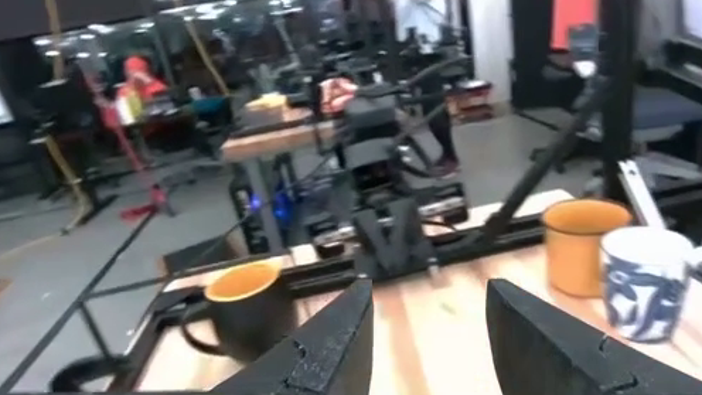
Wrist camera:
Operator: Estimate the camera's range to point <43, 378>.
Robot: 217.8 centimeters
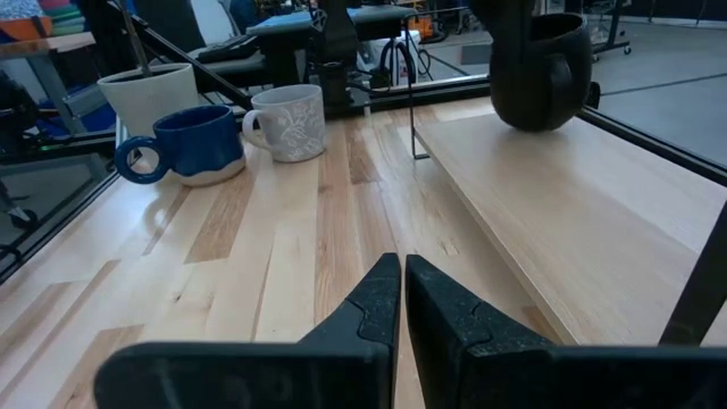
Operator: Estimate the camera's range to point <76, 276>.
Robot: 35.4 centimeters
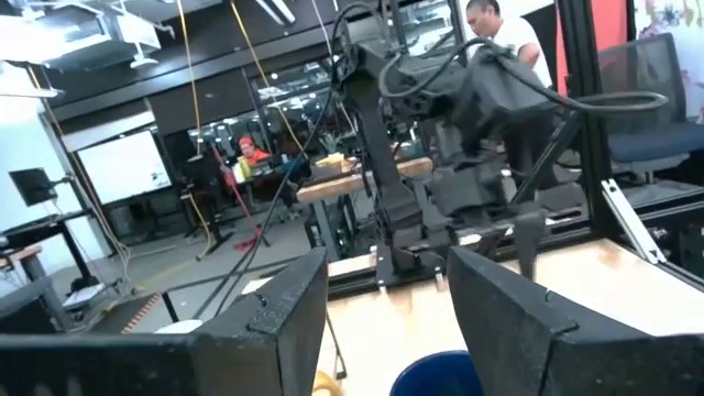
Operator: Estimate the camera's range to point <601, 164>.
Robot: 62.5 centimeters
